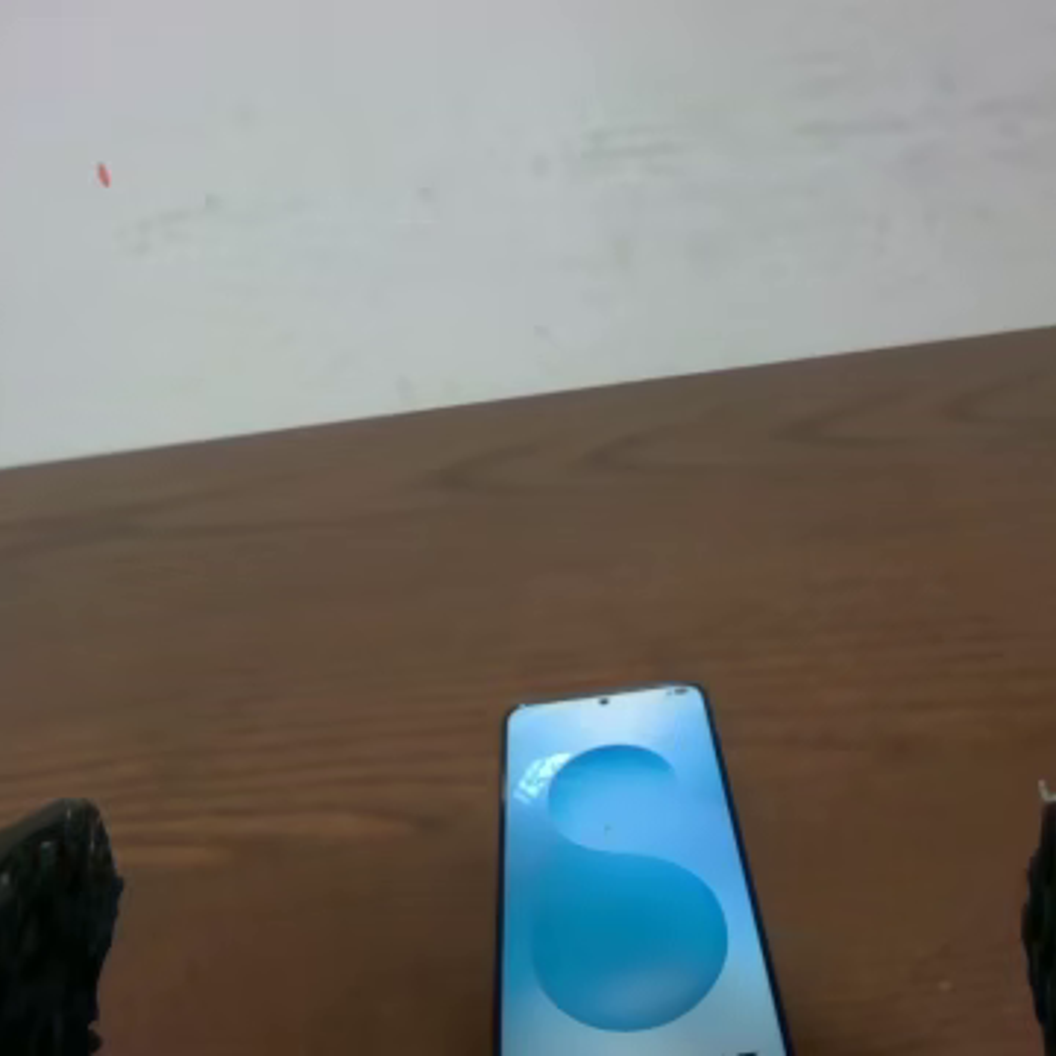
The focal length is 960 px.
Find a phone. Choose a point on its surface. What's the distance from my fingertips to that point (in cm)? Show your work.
Where the fingertips would meet: at (578, 867), depth ≈ 9.5 cm
Phone: at (635, 978), depth ≈ 25.5 cm
Ahead = object depth − fingertip depth = 25.5 − 9.5 = 16.0 cm
Right of the fingertips ≈ 1.4 cm
Down from the fingertips ≈ 8.7 cm
Distance = √(ahead² + right² + down²) = √(16.0² + 1.4² + 8.7²) = 18.3 cm
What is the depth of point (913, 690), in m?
0.350
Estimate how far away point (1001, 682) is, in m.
0.350
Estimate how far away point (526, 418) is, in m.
0.588
